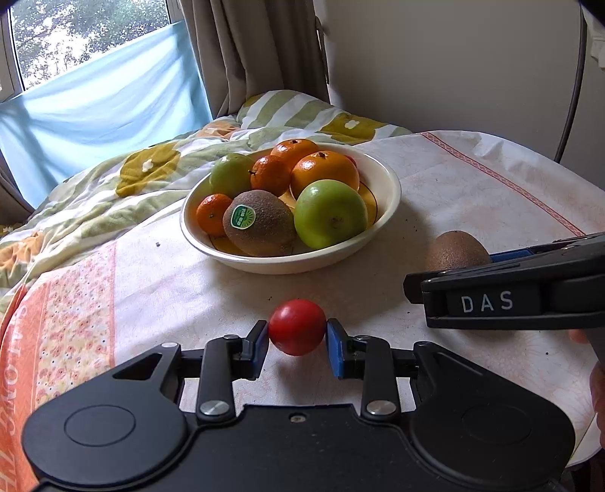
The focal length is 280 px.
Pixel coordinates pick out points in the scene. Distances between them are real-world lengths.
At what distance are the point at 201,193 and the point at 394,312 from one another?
0.215m

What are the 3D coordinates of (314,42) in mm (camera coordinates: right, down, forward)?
(82, -1089, 1085)

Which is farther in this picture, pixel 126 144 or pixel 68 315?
pixel 126 144

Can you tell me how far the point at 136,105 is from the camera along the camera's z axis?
1086mm

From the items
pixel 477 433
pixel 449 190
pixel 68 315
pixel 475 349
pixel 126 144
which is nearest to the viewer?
pixel 477 433

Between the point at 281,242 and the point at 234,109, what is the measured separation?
46.99 inches

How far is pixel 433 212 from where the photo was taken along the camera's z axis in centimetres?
25.1

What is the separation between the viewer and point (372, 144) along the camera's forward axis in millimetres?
375

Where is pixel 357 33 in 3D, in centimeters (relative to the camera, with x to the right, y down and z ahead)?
(25.8, -99.0, 89.9)

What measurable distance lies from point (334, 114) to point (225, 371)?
1040 millimetres

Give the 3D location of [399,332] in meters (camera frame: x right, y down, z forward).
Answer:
(0.065, 0.044, 0.169)

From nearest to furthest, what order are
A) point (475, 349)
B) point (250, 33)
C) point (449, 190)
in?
point (475, 349)
point (449, 190)
point (250, 33)

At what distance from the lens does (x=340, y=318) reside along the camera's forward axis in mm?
183

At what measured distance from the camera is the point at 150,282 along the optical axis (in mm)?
230

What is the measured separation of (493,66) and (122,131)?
158.6 cm

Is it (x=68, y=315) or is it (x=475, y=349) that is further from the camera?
(x=68, y=315)

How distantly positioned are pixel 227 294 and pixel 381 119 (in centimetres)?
117.9

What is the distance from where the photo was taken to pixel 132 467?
37 mm

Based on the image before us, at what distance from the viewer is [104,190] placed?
795mm

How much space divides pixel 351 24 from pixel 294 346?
1341mm

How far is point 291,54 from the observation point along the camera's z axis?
1112mm

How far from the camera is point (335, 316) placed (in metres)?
0.185

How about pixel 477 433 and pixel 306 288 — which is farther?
pixel 306 288
